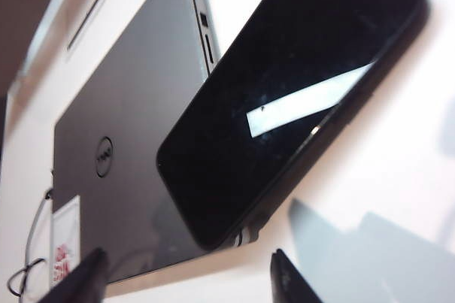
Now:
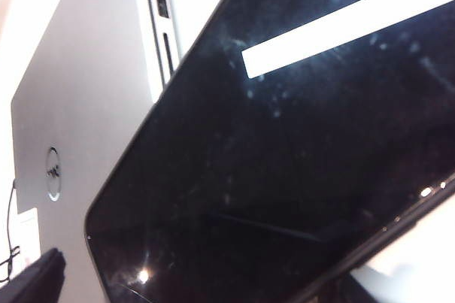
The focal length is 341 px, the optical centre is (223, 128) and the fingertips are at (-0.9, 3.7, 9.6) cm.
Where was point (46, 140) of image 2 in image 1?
[98, 135]
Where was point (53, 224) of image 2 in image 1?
[98, 198]
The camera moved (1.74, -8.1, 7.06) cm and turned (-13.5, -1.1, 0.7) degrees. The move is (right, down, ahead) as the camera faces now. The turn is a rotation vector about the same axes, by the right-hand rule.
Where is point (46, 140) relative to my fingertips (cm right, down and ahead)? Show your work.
Same point in image 1: (98, 135)
Lens distortion: small
Without the rotation = (98, 135) rotated by (13.5, 1.1, -0.7) degrees = (102, 55)
Shift in y = 55 - 140 = -85 px
Pixels from centre = 55 - 128 = -73 px
Depth = (focal length * move down - pixels from centre * move ahead) / shift = (341 * (-8.1) - (-73) * 7.06) / (-85) = (-2762.1 - (-515.38)) / (-85) = -2246.72 / (-85) = 26.4 cm
Right of the camera = (x - centre x) * depth / focal length = (46 - 223) * 26.4 / 341 = -13.7 cm
Down from the camera = (y - centre y) * depth / focal length = (140 - 128) * 26.4 / 341 = 0.9 cm
From the fingertips = (right, down, depth) - fingertips = (-13.7, 0.9, 26.4) - (-0.9, 3.7, 9.6) = (-12.8, -2.8, 16.8) cm
If I closed now, would that point be between the fingertips? no
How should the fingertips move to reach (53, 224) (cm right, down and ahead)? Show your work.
Same point in image 1: (98, 198)
Lens distortion: small
Without the rotation = (98, 198) rotated by (13.5, 1.1, -0.7) degrees = (108, 118)
Shift in y = 118 - 224 = -106 px
Pixels from centre = 118 - 128 = -10 px
Depth = (focal length * move down - pixels from centre * move ahead) / shift = (341 * (-8.1) - (-10) * 7.06) / (-106) = (-2762.1 - (-70.6)) / (-106) = -2691.5 / (-106) = 25.4 cm
Right of the camera = (x - centre x) * depth / focal length = (53 - 223) * 25.4 / 341 = -12.7 cm
Down from the camera = (y - centre y) * depth / focal length = (224 - 128) * 25.4 / 341 = 7.2 cm
From the fingertips = (right, down, depth) - fingertips = (-12.7, 7.2, 25.4) - (-0.9, 3.7, 9.6) = (-11.8, 3.5, 15.8) cm
If I closed now, would that point be between the fingertips? no
